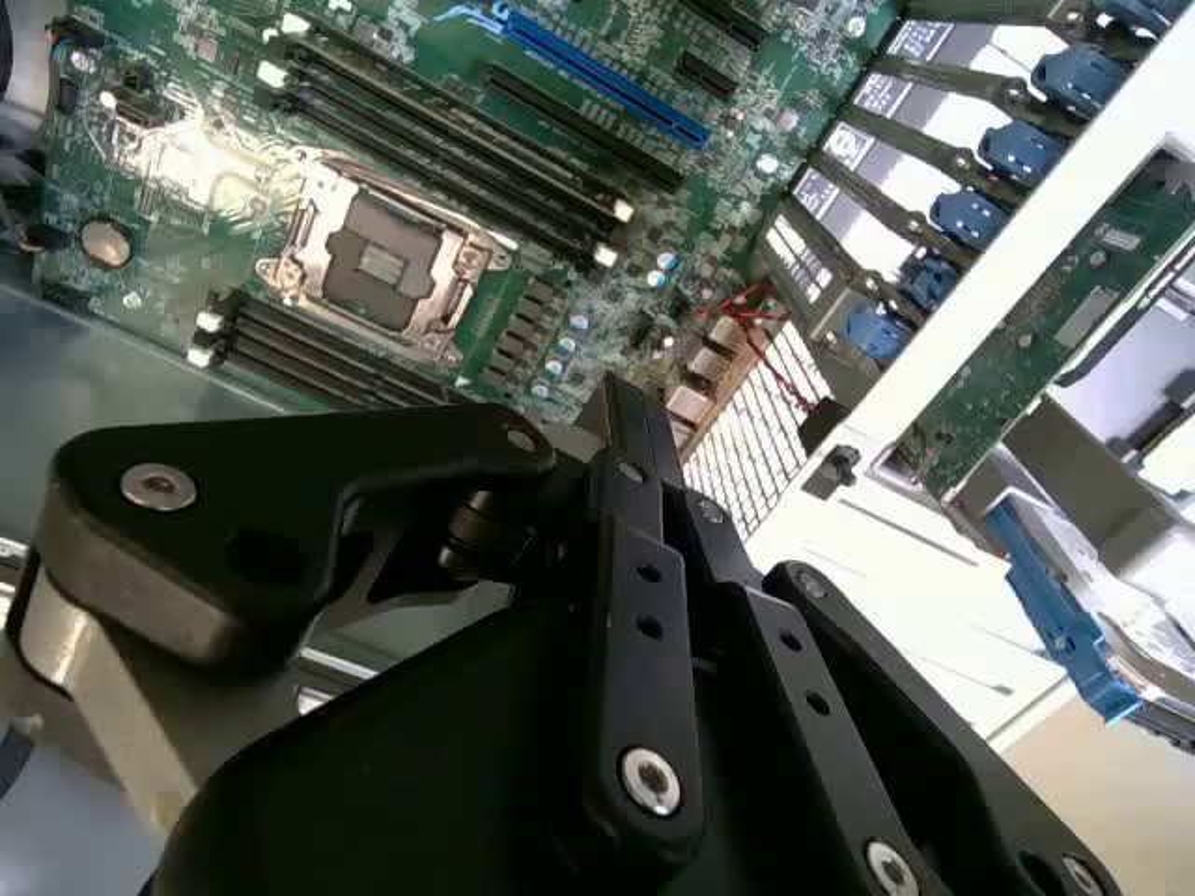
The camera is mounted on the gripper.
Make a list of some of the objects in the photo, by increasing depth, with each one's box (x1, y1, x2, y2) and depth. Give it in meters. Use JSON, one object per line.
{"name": "green circuit board", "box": [900, 164, 1195, 500], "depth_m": 0.295}
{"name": "green circuit board", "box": [37, 0, 898, 420], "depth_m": 0.306}

